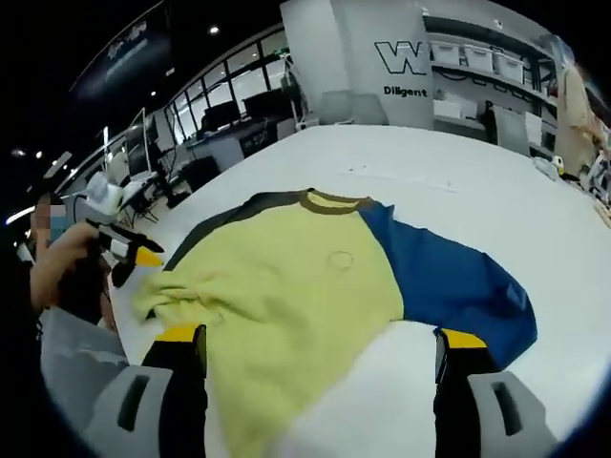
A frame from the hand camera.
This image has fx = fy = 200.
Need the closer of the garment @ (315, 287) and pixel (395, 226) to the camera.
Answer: The garment @ (315, 287) is closest.
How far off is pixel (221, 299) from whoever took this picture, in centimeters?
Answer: Around 23.0cm.
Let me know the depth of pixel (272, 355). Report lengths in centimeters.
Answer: It's 17.2cm away.
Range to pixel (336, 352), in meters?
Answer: I'd say 0.166m.
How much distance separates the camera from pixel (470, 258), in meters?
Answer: 0.211m from the camera.
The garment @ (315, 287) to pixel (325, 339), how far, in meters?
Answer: Roughly 0.064m in a straight line.
